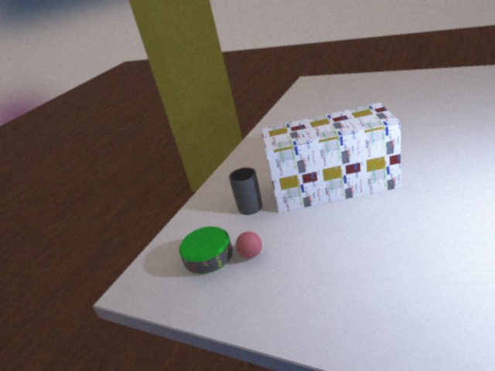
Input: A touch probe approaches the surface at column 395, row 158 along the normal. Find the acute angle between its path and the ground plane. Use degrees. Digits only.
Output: 0
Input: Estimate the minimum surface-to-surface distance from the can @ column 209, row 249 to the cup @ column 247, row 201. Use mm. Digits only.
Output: 76
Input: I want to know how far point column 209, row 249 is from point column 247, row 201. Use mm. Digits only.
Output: 136
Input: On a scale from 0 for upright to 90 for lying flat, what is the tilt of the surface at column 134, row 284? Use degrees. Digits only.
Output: 90
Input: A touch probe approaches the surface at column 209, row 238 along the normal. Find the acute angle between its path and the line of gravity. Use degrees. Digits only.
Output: 0
